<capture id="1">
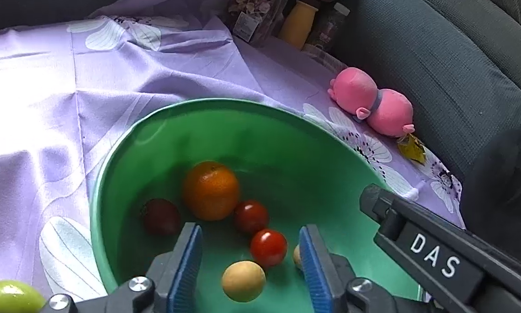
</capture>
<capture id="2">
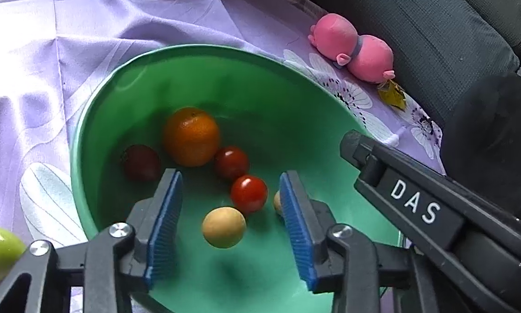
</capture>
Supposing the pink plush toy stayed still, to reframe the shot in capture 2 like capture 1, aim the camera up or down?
up
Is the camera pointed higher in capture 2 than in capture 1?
no
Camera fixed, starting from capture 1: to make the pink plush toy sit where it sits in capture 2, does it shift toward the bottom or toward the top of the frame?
toward the top
